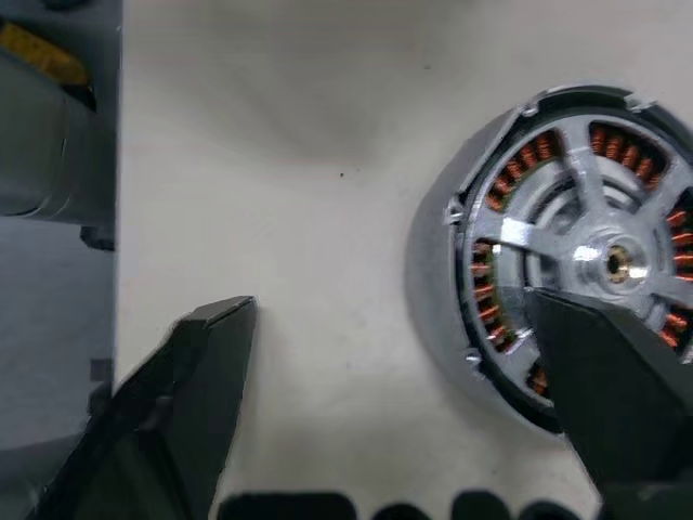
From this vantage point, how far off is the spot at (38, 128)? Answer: 9.8 inches or so.
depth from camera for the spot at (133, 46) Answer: Maybe 4.2 inches.
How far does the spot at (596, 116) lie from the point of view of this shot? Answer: The depth is 4.2 inches.
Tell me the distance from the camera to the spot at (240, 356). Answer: 3.6 inches.
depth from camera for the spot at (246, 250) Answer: 4.4 inches, roughly.
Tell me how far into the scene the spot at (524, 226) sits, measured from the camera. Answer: Approximately 4.0 inches.
